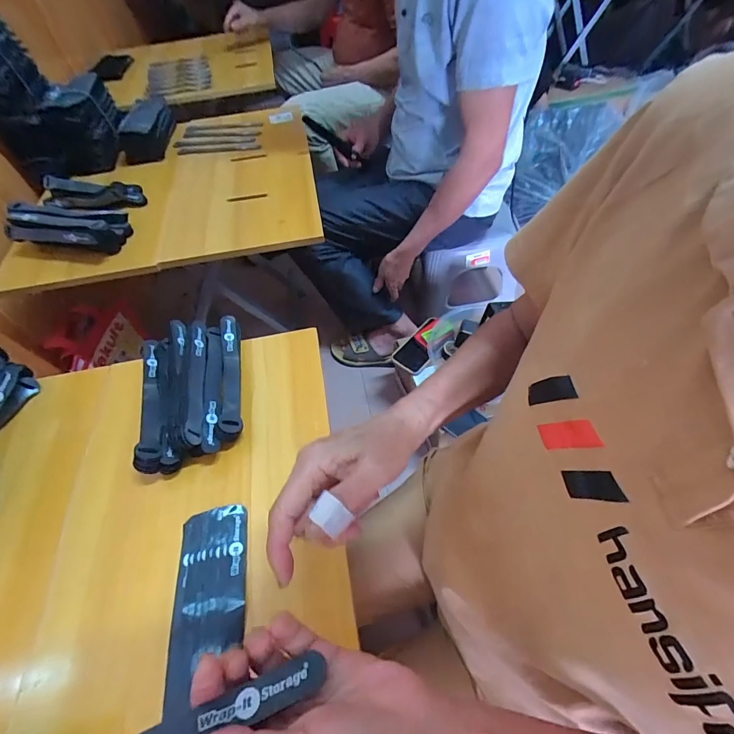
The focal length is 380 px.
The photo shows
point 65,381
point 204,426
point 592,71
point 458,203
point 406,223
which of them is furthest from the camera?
point 592,71

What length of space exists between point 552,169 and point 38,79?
4.679ft

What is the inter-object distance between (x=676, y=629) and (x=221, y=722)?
0.22 metres

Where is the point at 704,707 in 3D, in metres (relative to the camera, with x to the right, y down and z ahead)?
(0.139, 0.140, 0.156)

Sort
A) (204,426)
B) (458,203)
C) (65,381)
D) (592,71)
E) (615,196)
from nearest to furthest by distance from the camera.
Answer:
(615,196), (204,426), (65,381), (458,203), (592,71)

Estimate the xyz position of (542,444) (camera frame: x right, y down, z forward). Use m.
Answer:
(0.109, 0.048, 0.236)

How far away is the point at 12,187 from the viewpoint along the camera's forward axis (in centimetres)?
85.0

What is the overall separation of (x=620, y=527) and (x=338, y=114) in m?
1.35

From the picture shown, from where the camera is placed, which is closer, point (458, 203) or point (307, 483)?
point (307, 483)

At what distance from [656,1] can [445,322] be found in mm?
2311

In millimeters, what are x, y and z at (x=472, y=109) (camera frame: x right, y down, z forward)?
(179, -438, 648)

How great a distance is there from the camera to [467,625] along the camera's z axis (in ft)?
1.12

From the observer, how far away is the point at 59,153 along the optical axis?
0.84 metres

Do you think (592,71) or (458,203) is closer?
(458,203)

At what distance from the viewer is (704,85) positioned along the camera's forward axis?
17.9cm

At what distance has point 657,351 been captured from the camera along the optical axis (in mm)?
173

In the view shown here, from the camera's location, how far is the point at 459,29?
0.60m

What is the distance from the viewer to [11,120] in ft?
2.53

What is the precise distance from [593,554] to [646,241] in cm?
16.2

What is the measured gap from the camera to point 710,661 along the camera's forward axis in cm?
15.4

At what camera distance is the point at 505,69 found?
0.59 meters

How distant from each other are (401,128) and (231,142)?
416mm

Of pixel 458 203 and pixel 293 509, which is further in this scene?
pixel 458 203
